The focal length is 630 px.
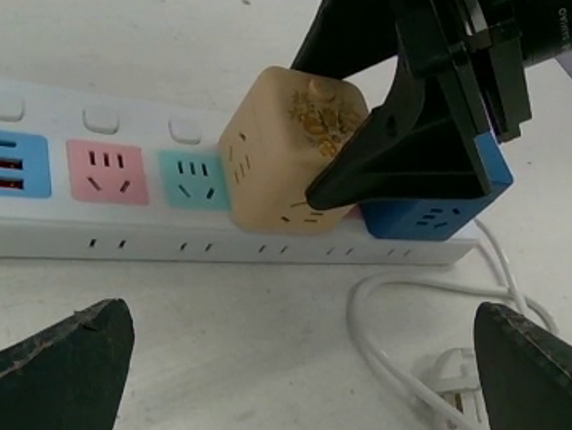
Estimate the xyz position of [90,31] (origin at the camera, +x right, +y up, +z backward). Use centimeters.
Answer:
(-11.5, 10.8, -38.3)

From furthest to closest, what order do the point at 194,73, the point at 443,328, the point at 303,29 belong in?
the point at 303,29 → the point at 194,73 → the point at 443,328

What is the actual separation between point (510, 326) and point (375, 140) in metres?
0.131

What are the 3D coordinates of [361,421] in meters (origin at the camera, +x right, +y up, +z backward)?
(0.038, -0.104, -0.310)

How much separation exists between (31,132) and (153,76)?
11.6 centimetres

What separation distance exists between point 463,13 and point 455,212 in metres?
0.161

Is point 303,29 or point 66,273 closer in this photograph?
point 66,273

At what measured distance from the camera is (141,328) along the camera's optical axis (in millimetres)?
288

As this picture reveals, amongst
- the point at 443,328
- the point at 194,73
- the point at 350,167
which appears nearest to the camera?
the point at 350,167

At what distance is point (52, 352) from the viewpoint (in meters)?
0.111

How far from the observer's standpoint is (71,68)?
0.359 meters

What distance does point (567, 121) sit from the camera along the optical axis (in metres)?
0.615

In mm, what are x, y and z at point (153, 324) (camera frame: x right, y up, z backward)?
(-61, -51, -291)

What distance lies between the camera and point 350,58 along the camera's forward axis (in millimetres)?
299

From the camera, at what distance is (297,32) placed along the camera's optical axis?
0.482 meters

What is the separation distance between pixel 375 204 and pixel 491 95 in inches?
4.59

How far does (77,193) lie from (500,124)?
0.593 feet

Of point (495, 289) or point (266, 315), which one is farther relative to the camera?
point (495, 289)

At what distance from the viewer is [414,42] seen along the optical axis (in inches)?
7.46

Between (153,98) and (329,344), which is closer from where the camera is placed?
(329,344)

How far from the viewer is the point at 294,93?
0.286 m

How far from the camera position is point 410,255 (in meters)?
0.371

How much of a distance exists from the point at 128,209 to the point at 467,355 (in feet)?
0.626
